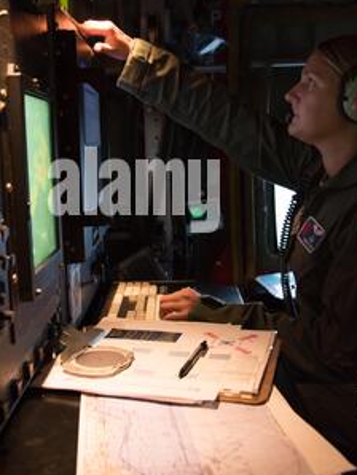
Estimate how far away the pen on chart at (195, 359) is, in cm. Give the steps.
Opposite edges: (207, 342), (179, 378)
True span ≈ 10.1 cm
Apparent span = √((207 − 179)² + (378 − 342)²) = 46 px
Focal length ≈ 530 px
Distance = focal length × true span / apparent span = 530 × 10.1 / 46 = 116.4 cm
